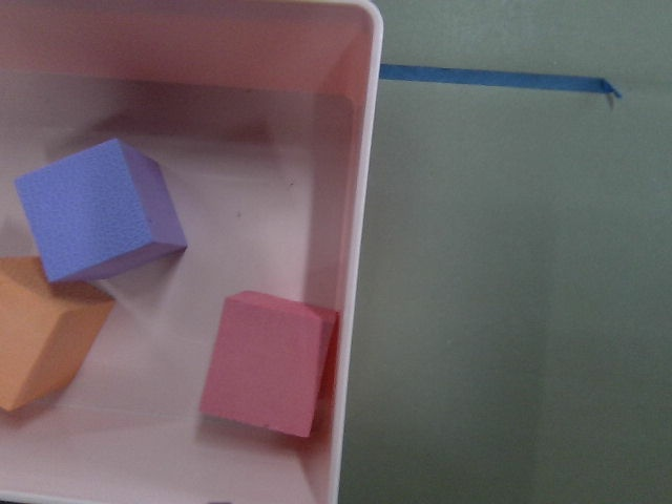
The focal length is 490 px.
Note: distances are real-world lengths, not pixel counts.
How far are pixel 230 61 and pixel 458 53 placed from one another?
149mm

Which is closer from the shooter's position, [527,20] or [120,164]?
[120,164]

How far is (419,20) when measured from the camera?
12.77 inches

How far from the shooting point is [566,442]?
31.5 cm

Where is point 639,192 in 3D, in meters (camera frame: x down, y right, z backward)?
(-0.038, 0.198, -0.318)

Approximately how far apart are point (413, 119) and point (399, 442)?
0.21m

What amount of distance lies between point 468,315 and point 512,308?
2.9cm

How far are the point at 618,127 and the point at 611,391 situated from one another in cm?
17.3

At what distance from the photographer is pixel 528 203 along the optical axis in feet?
1.05

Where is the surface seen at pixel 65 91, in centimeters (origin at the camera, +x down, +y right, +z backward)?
(-10.8, -18.4, -32.8)

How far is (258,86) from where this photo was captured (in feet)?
1.06

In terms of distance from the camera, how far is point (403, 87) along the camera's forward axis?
1.061 ft

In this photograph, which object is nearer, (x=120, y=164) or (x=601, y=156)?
(x=120, y=164)

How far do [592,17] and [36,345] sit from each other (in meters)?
0.40

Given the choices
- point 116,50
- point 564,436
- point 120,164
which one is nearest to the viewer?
point 120,164

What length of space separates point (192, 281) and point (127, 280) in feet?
0.14

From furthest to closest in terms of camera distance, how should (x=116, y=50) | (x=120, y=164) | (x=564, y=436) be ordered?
(x=564, y=436), (x=116, y=50), (x=120, y=164)

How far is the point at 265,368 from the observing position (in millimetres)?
257

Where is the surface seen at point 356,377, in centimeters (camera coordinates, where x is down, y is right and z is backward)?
(8.4, 1.3, -31.9)

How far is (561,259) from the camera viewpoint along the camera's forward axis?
31.8cm

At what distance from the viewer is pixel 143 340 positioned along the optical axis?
32.1 cm

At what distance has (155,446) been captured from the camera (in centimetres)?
28.2
